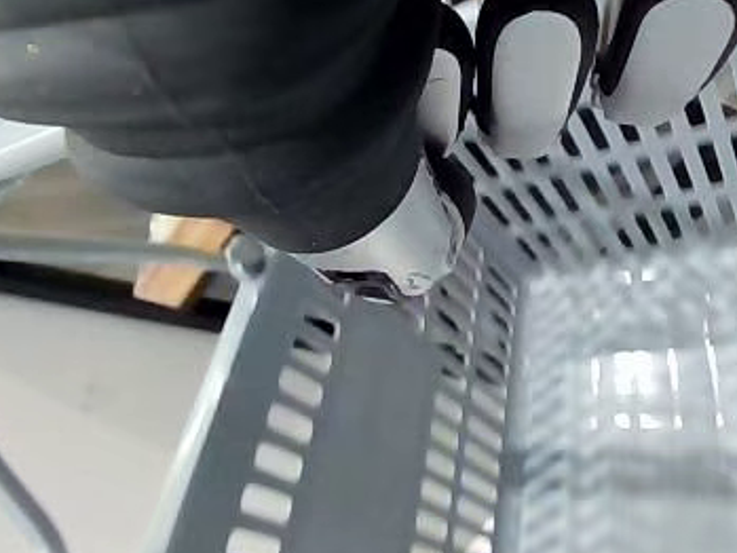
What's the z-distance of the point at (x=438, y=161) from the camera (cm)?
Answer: 10.8 centimeters
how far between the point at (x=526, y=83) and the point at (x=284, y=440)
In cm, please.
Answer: 18.0 centimeters
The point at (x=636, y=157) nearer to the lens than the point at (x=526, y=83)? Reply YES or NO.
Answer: NO
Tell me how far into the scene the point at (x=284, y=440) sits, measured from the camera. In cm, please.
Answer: 24.4 centimeters
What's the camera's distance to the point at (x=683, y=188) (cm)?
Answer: 30.9 centimeters
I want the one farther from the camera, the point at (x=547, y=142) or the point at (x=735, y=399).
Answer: The point at (x=735, y=399)
